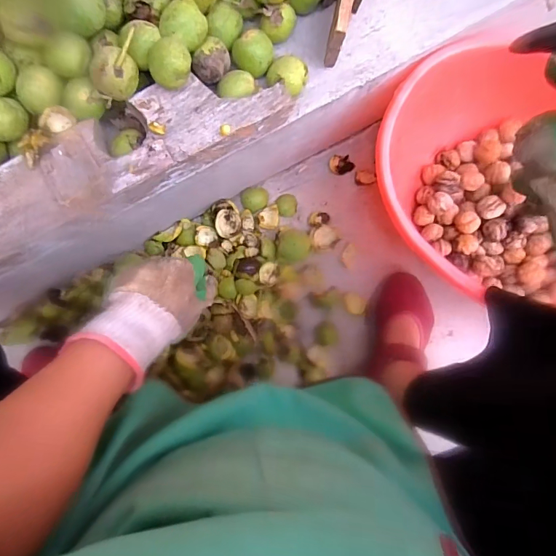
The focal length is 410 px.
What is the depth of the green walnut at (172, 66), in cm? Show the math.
Edge pixels: (170, 36), (170, 90)
Real size ≈ 5.4 cm
Size in the image = 90 - 36 = 54 px
Distance from the camera = focal length · real size / size in the image = 410 · 5.4 / 54 = 41.0 cm
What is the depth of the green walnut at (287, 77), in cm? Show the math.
Edge pixels: (269, 66), (306, 83)
Real size ≈ 4.6 cm
Size in the image = √((306 - 269)² + (83 - 66)²) = 41 px
Distance from the camera = focal length · real size / size in the image = 410 · 4.6 / 41 = 46.0 cm
